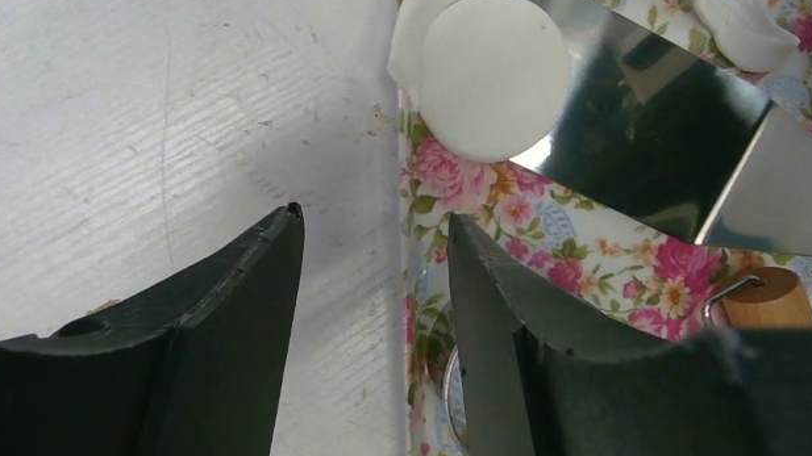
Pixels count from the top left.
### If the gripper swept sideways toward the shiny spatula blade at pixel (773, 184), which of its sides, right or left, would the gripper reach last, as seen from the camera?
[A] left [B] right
B

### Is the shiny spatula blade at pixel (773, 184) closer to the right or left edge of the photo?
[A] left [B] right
B

